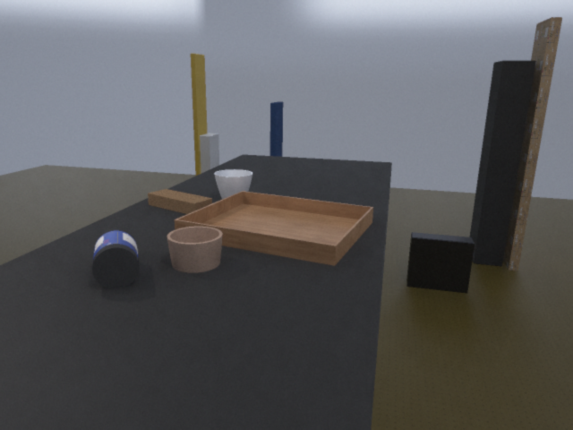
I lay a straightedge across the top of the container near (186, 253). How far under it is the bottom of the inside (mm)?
36 mm
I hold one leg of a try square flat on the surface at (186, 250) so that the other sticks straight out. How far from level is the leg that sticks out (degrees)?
5°
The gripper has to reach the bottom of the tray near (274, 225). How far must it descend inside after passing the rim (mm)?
27 mm
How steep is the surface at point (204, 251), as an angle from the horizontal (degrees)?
85°
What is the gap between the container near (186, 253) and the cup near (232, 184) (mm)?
285 mm
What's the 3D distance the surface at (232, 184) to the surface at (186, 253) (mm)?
363 mm
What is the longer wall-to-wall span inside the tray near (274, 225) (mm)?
274 mm
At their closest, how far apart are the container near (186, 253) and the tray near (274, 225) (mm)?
41 mm
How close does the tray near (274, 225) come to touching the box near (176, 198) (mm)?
32 mm
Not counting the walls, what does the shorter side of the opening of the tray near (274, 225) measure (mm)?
224 mm
